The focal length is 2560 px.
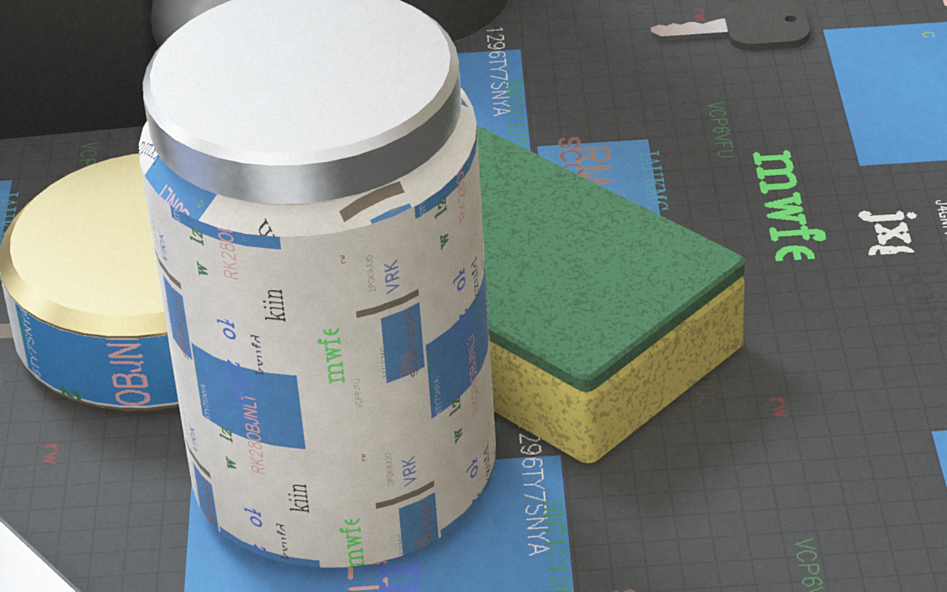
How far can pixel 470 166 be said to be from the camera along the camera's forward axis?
61.9cm

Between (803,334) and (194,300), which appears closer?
(194,300)

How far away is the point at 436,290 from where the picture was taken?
2.040 feet

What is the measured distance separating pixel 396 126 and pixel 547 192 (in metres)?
0.153

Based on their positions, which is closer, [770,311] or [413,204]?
[413,204]

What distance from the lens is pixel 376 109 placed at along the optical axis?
59.9 cm

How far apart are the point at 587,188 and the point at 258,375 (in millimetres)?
152

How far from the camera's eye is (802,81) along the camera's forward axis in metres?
0.835

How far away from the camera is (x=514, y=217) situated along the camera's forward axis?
0.731 metres

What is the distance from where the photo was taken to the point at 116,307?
70.4 centimetres

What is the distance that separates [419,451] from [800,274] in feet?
0.533

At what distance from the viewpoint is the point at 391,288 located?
611mm

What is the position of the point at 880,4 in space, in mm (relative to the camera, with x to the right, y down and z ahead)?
(138, -99, 869)

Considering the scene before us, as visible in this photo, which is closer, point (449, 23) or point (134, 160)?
point (134, 160)

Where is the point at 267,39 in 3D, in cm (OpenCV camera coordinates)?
(-5.0, -6.2, 62.4)

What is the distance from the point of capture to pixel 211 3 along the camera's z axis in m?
0.826

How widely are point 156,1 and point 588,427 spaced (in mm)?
241
